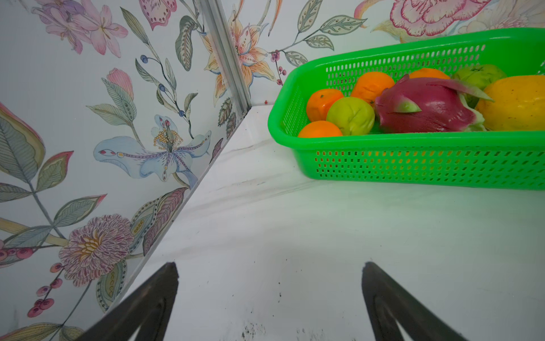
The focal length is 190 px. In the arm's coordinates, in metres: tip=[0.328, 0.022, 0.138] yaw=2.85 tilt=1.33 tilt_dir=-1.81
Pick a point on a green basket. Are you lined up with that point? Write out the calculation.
Green basket: pixel (479, 159)
Going straight down, the gripper lands at: (300, 334)
Offset right in the image: about 0.204 m
Offset up in the image: about 0.108 m
Image right, in the arm's axes = (cos(yaw), sin(yaw)) = (cos(2.85), sin(2.85)) = (-0.958, 0.287)
Image up, in the arm's axes = (-sin(yaw), cos(yaw)) = (-0.287, -0.958)
Move = offset right * image right + offset up * image up = 0.204 * (-0.958, 0.287) + 0.108 * (-0.287, -0.958) = (-0.226, -0.045) m
Target = tip + move = (0.328, 0.022) + (-0.226, -0.045) = (0.102, -0.023) m
Distance to move = sqrt((-0.226)^2 + (-0.045)^2) = 0.230 m
Lined up (within 0.02 m)? 0.230 >= 0.02, so no
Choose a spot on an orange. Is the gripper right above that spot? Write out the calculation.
Orange: pixel (324, 97)
Going straight down, the gripper lands at: (300, 334)
Offset right in the image: about 0.098 m
Offset up in the image: about 0.318 m
Image right, in the arm's axes = (cos(yaw), sin(yaw)) = (cos(2.85), sin(2.85)) = (-0.958, 0.287)
Image up, in the arm's axes = (-sin(yaw), cos(yaw)) = (-0.287, -0.958)
Move = offset right * image right + offset up * image up = 0.098 * (-0.958, 0.287) + 0.318 * (-0.287, -0.958) = (-0.185, -0.277) m
Target = tip + move = (0.328, 0.022) + (-0.185, -0.277) = (0.143, -0.255) m
Distance to move = sqrt((-0.185)^2 + (-0.277)^2) = 0.333 m
Lined up (within 0.02 m)? 0.333 >= 0.02, so no
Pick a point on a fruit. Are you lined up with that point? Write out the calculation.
Fruit: pixel (350, 114)
Going straight down, the gripper lands at: (300, 334)
Offset right in the image: about 0.118 m
Offset up in the image: about 0.231 m
Image right, in the arm's axes = (cos(yaw), sin(yaw)) = (cos(2.85), sin(2.85)) = (-0.958, 0.287)
Image up, in the arm's axes = (-sin(yaw), cos(yaw)) = (-0.287, -0.958)
Move = offset right * image right + offset up * image up = 0.118 * (-0.958, 0.287) + 0.231 * (-0.287, -0.958) = (-0.179, -0.187) m
Target = tip + move = (0.328, 0.022) + (-0.179, -0.187) = (0.149, -0.165) m
Distance to move = sqrt((-0.179)^2 + (-0.187)^2) = 0.259 m
Lined up (within 0.02 m)? 0.259 >= 0.02, so no
